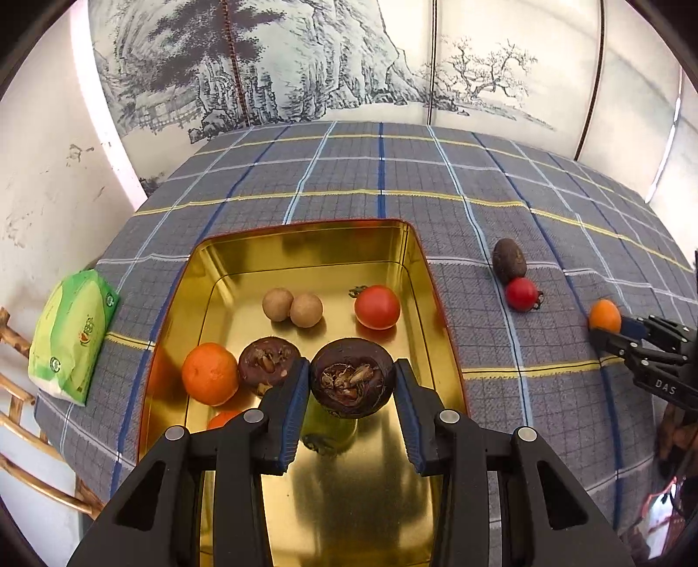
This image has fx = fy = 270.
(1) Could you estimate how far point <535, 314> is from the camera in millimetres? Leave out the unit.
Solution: 196
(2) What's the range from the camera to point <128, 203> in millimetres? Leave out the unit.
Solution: 721
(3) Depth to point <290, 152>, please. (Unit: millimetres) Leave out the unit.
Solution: 401
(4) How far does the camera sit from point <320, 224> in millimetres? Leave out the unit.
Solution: 196
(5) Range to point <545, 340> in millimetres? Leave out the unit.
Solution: 180
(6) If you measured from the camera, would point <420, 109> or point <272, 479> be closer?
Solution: point <272, 479>
